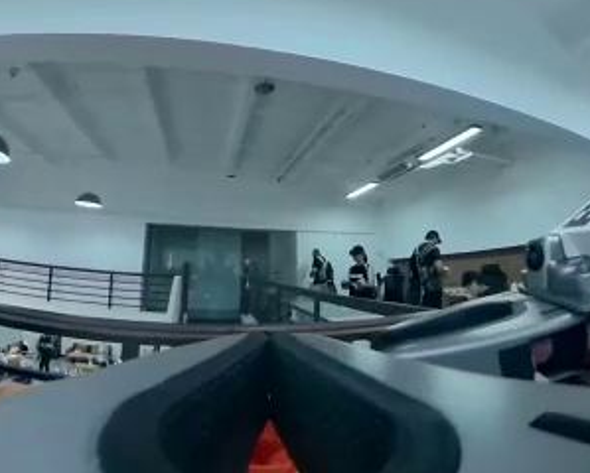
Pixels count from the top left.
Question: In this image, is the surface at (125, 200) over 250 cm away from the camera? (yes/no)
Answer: Yes

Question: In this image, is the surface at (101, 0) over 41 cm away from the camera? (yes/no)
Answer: Yes

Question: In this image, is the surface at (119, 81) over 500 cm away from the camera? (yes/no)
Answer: No

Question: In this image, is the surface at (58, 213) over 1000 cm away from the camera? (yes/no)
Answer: No

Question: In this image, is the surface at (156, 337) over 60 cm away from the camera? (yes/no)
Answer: Yes

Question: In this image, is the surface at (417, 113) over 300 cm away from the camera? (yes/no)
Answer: Yes

